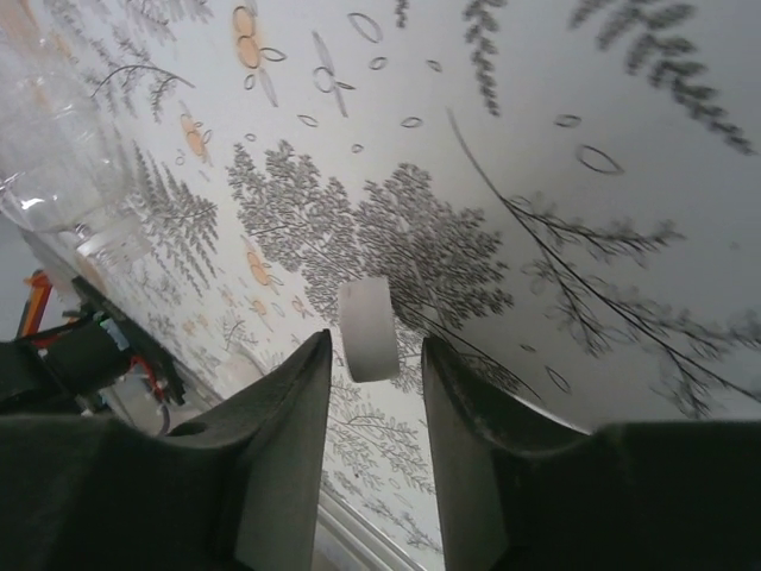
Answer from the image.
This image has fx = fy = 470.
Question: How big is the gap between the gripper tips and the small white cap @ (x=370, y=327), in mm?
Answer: 16 millimeters.

